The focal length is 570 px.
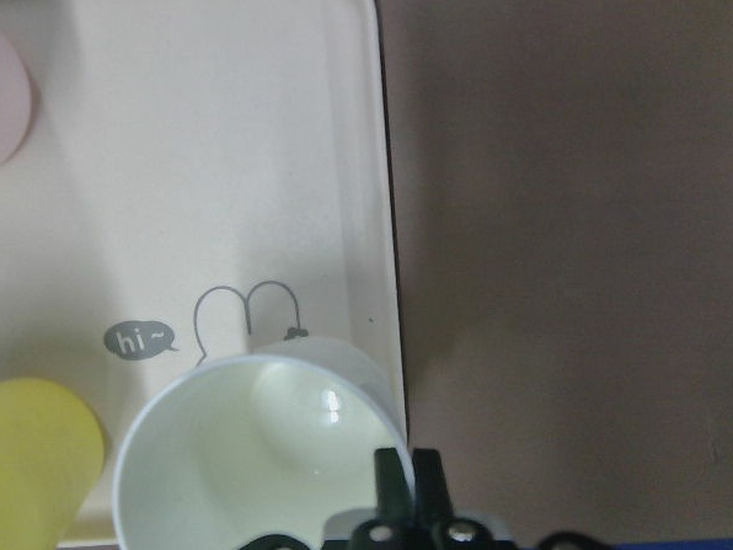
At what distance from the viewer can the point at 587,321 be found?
0.738 feet

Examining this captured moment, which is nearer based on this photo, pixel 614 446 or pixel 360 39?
pixel 360 39

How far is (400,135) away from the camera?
213mm

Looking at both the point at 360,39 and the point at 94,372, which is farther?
the point at 94,372

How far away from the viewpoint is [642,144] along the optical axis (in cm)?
21.2

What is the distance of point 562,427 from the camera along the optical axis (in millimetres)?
233

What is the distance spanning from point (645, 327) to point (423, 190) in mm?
104

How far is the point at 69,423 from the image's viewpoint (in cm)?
21.2

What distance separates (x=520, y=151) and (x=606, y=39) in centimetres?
4.9

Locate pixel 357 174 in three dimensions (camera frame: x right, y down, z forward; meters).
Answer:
(-0.003, -0.038, 0.212)

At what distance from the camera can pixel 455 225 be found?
21.9 centimetres

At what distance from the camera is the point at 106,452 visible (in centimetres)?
23.6

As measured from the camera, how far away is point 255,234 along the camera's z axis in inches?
8.63

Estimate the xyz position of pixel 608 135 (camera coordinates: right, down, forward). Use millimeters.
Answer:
(90, -52, 211)

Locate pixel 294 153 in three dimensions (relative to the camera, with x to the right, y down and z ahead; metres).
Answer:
(-0.027, -0.045, 0.213)

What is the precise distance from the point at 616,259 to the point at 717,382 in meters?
0.067

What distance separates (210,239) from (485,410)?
12.9 cm

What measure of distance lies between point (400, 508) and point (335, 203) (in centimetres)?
12.2

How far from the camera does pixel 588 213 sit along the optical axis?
0.217m

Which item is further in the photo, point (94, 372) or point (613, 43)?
point (94, 372)

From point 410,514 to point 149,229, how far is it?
150 millimetres
